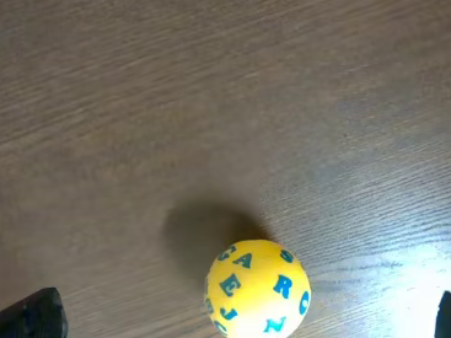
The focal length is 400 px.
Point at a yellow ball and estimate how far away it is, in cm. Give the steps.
Pixel: (257, 289)
Edge pixels: (205, 293), (310, 293)
Size in pixels = 310 - 205 = 105 px
Physical size ≈ 6.3 cm
Depth = focal length * physical size / size in pixels = 400 * 6.3 / 105 = 24.0 cm
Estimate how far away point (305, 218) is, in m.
0.287
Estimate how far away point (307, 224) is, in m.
0.287
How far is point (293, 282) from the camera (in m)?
0.235
